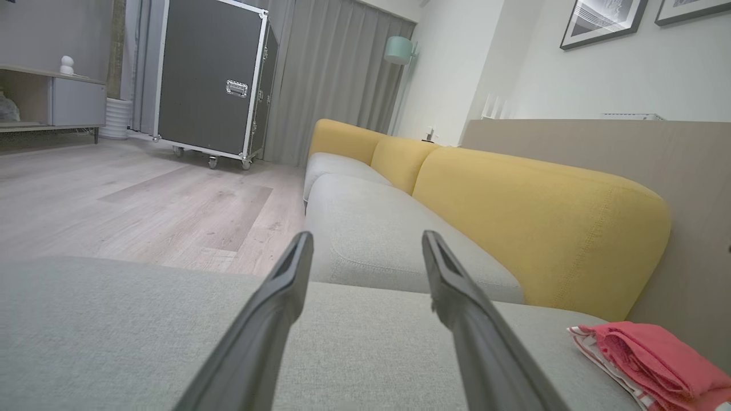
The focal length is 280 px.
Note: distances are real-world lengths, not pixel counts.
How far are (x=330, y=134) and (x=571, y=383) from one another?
8.746ft

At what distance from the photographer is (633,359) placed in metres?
0.321

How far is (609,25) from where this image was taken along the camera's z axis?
3.996 feet

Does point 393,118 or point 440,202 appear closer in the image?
point 440,202

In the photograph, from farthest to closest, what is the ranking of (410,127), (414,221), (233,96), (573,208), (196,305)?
(410,127), (233,96), (414,221), (573,208), (196,305)

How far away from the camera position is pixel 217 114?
2.248 meters

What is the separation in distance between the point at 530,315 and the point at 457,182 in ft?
2.768

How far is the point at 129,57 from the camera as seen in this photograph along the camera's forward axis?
262.9 cm

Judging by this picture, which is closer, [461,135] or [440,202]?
[440,202]

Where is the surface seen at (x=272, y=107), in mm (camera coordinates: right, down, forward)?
(-1113, -1327, 3330)

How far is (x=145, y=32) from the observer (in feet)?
8.895

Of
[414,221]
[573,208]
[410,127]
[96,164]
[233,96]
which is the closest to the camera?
[573,208]

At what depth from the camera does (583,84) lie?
1.338 m

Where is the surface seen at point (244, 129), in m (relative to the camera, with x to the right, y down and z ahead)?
(-1.011, -0.739, 2.323)

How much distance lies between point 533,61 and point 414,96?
1.407 meters

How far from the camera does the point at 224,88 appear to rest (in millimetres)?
2198

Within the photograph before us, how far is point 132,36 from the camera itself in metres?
2.618

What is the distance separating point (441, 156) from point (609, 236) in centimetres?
94.6

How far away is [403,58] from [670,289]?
2983 mm

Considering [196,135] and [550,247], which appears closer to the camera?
[550,247]

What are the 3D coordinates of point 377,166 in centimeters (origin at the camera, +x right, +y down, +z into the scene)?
(11.1, -46.6, 254.7)

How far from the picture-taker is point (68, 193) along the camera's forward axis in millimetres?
1259

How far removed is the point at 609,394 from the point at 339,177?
1283mm
